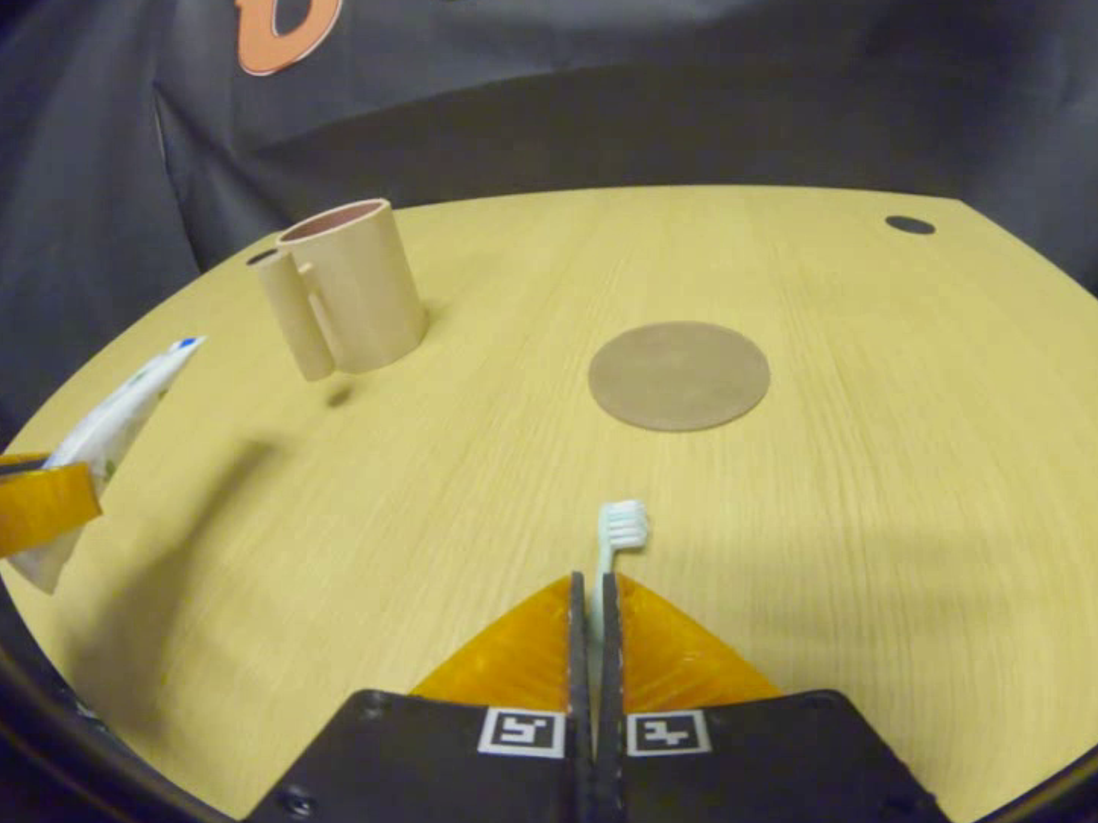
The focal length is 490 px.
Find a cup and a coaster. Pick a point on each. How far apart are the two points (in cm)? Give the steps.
Cup: pixel (353, 287), depth ≈ 24.9 cm
Coaster: pixel (678, 375), depth ≈ 24.6 cm
Gap across the image ≈ 18.9 cm
Depth gap = 24.9 - 24.6 = 0.3 cm
Straight-line distance = sqrt(gap across the image^2 + depth gap^2) = sqrt(18.9^2 + 0.3^2) = 18.9 cm
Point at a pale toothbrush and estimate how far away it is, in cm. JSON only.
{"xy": [617, 530], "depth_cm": 16.5}
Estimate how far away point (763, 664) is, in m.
0.12
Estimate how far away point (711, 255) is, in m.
0.38
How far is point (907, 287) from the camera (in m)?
0.31
